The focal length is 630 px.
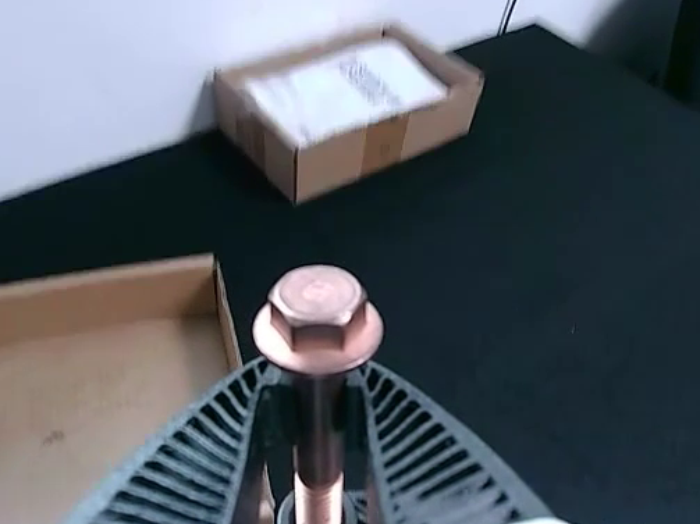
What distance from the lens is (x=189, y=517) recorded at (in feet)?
0.28

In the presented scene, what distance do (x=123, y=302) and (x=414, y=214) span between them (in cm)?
21.5

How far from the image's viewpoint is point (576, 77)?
65.4 centimetres

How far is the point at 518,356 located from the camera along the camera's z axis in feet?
1.27

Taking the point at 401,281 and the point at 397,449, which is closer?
the point at 397,449

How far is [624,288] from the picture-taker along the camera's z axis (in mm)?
442

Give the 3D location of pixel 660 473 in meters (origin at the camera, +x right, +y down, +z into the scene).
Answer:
(0.171, 0.116, 0.346)

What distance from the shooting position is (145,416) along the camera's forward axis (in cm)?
32.9

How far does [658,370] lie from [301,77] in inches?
12.91

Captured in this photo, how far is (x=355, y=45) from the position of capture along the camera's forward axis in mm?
537

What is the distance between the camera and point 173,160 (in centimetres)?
47.2

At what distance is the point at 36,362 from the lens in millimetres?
341

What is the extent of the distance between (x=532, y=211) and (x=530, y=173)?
0.168ft

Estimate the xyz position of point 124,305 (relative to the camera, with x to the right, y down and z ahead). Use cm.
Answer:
(-12.4, 2.4, 35.3)

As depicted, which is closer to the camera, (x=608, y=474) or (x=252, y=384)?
(x=252, y=384)

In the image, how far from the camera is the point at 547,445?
1.143 feet

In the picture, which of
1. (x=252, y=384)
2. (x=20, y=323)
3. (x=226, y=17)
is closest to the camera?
(x=252, y=384)

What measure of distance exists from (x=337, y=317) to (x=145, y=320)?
28.4cm

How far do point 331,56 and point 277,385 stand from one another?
445 millimetres

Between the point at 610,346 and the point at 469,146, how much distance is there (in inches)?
8.43

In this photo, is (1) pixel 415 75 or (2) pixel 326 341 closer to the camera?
(2) pixel 326 341

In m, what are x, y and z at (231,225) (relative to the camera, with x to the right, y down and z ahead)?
(-0.081, -0.025, 0.434)

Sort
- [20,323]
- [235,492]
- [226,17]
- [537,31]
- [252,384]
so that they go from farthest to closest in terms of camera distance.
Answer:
1. [537,31]
2. [226,17]
3. [20,323]
4. [252,384]
5. [235,492]
